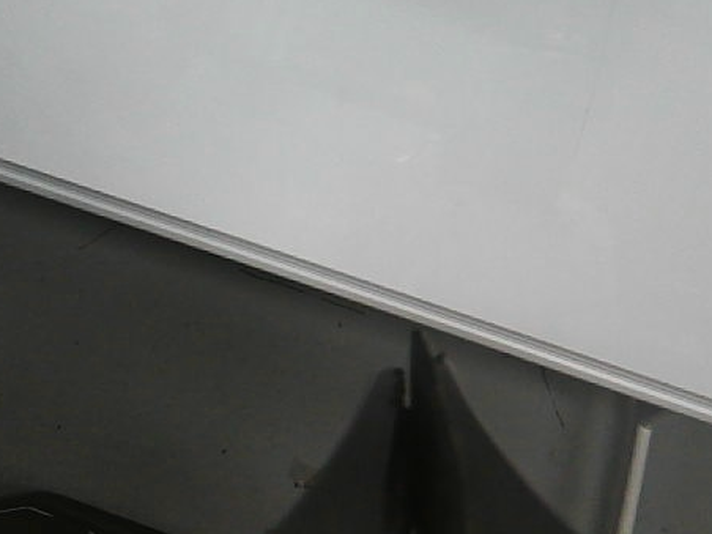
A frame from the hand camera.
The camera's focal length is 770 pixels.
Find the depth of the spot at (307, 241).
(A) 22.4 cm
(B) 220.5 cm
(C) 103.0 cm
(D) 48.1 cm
(D)
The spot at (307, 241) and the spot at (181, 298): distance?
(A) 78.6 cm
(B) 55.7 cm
(A)
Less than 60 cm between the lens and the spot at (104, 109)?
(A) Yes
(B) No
(A)
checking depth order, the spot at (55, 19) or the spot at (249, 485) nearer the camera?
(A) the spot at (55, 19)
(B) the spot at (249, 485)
(A)
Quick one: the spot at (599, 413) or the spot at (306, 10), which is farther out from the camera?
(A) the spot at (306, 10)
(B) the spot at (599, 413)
(B)
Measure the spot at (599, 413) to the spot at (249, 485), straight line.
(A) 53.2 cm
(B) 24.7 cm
(A)
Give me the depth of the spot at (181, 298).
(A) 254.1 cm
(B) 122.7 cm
(B)
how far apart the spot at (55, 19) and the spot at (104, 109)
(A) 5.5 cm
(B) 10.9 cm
(A)
